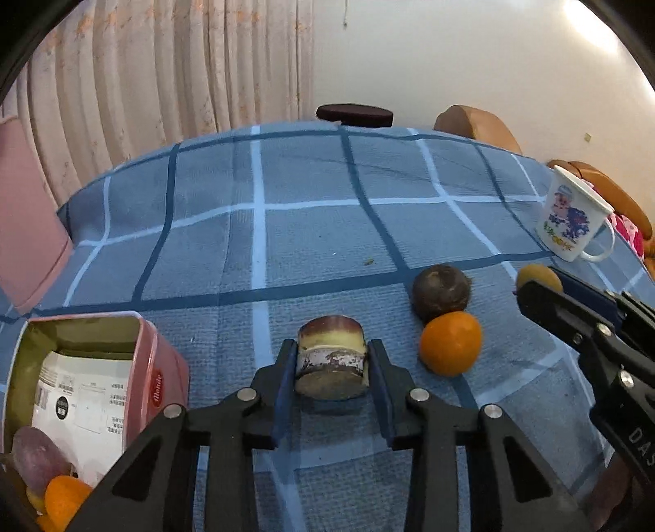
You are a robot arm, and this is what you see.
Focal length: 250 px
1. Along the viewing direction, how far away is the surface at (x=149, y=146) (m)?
0.768 m
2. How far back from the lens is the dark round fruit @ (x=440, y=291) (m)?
0.143 m
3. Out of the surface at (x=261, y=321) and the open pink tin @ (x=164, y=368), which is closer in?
The open pink tin @ (x=164, y=368)
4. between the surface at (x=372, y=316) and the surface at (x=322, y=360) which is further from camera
The surface at (x=372, y=316)
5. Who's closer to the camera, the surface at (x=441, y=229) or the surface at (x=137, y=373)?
The surface at (x=137, y=373)
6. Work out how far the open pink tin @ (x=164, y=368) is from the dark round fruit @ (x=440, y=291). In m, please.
0.157 m
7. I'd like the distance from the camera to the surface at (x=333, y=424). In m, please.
0.111 m
